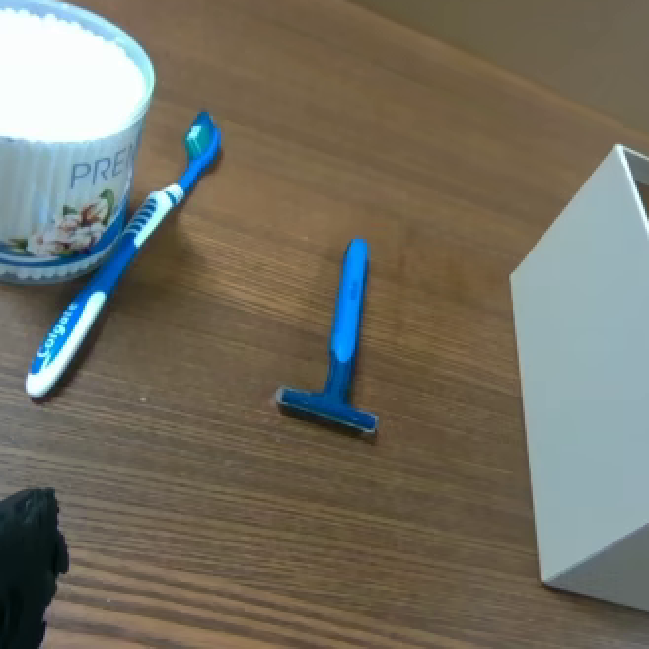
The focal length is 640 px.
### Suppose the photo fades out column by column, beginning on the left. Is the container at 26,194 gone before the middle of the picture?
yes

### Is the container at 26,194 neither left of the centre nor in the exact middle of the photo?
no

